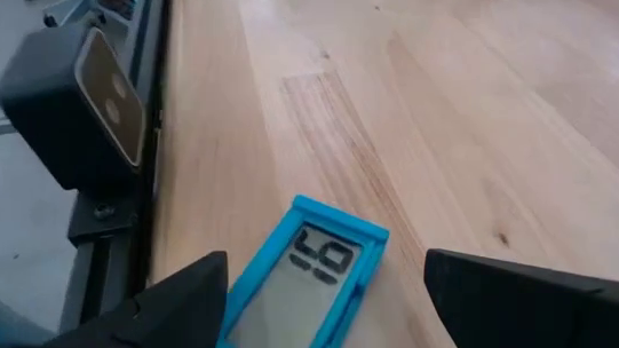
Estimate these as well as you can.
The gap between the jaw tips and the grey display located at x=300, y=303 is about 1.4 cm.
